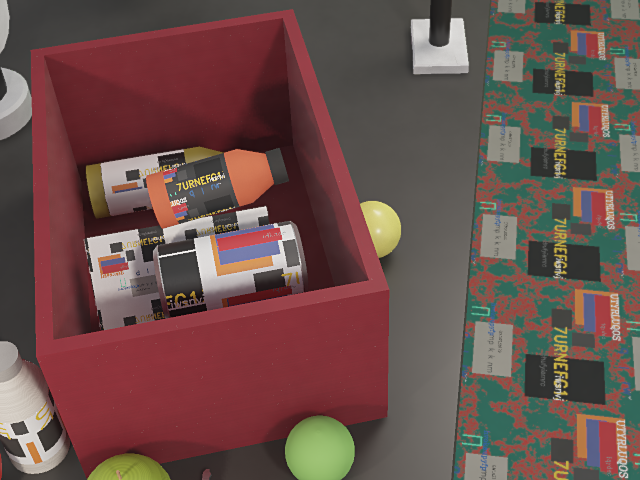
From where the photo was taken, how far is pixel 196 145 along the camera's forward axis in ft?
3.547

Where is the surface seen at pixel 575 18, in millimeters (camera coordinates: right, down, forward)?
(686, -594, 2674)

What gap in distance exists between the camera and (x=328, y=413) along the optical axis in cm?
84.1

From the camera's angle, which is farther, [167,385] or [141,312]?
[141,312]

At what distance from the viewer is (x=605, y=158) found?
229.2 centimetres

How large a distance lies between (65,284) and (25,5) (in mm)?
637

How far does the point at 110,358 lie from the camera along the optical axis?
0.730 meters

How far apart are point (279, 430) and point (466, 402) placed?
41.83 inches

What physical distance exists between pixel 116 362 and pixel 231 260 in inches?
5.22

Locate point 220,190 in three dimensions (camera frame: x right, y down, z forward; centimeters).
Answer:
(-8.4, -4.2, 83.8)

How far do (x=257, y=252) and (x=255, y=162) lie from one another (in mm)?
81

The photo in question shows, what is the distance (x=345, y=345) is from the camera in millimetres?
778

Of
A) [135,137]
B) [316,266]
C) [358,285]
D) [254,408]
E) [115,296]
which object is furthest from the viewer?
[135,137]

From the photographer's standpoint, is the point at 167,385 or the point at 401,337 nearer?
the point at 167,385

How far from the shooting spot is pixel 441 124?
1.128 metres

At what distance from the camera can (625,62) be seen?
253.4 centimetres

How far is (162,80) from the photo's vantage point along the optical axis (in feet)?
3.318
